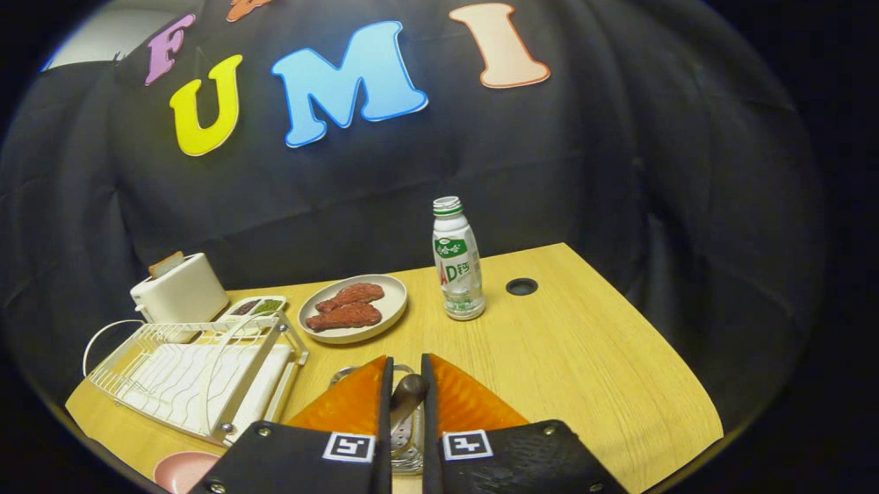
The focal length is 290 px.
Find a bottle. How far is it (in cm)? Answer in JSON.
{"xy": [455, 241], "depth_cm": 35.0}
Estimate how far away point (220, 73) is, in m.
0.532
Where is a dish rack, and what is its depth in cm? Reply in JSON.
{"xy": [201, 373], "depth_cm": 33.2}
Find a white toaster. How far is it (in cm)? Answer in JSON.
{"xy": [181, 297], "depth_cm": 46.2}
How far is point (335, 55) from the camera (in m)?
0.512
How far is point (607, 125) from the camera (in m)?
0.489
